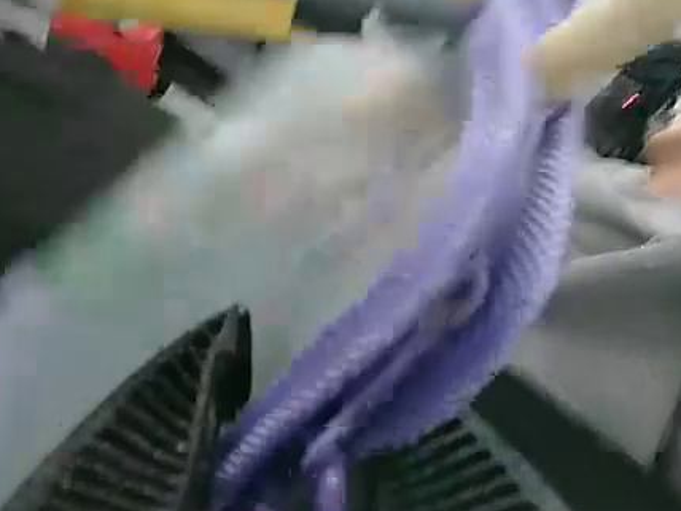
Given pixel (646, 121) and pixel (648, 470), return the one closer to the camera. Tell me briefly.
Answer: Out of pixel (646, 121) and pixel (648, 470), closest to the camera is pixel (648, 470).
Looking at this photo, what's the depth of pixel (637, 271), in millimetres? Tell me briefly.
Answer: Measured from the camera, pixel (637, 271) is 520 mm away.
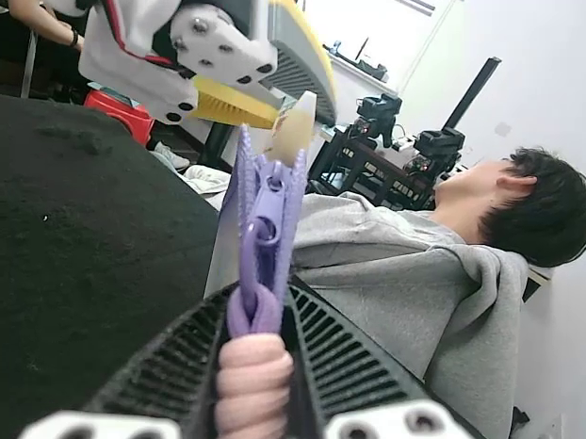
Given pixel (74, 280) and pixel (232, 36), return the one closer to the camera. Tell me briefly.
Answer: Out of pixel (74, 280) and pixel (232, 36), closest to the camera is pixel (232, 36).
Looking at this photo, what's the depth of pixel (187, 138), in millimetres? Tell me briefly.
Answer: Measured from the camera, pixel (187, 138) is 2772 mm away.
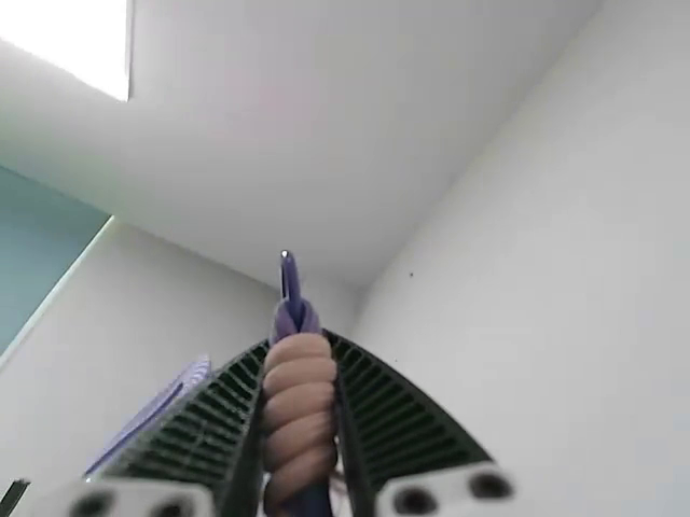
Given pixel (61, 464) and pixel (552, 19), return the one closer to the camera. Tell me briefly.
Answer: Out of pixel (61, 464) and pixel (552, 19), closest to the camera is pixel (552, 19).
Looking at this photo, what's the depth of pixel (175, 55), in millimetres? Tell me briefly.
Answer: Measured from the camera, pixel (175, 55) is 1358 mm away.
